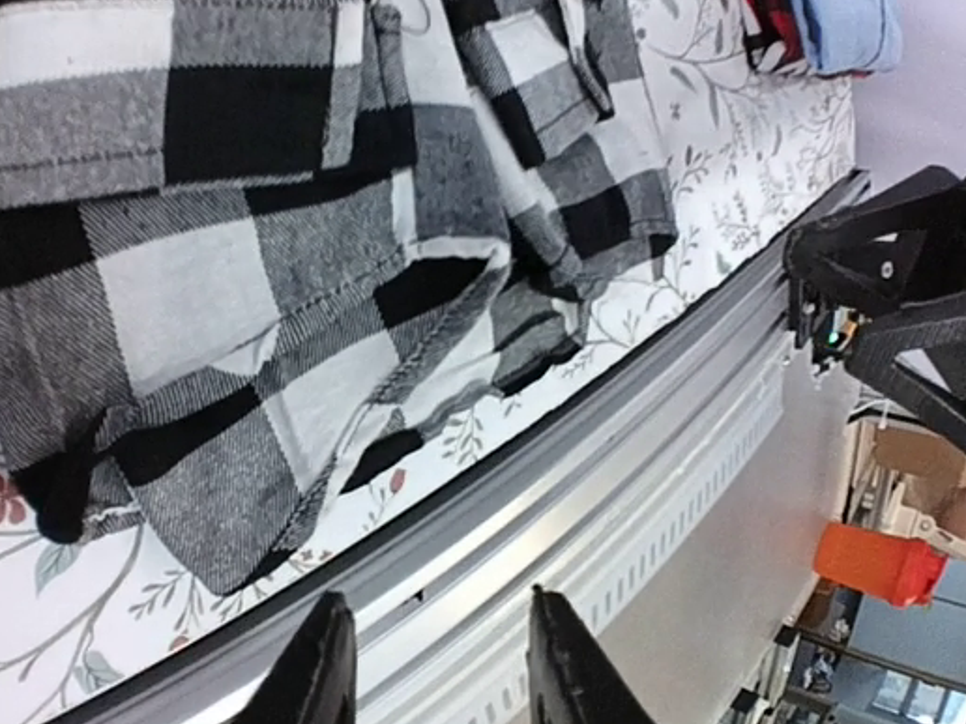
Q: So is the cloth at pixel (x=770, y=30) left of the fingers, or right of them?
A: right
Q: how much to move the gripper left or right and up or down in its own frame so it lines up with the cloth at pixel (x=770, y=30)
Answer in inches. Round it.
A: right 8; up 4
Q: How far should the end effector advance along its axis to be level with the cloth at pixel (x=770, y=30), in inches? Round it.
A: 12
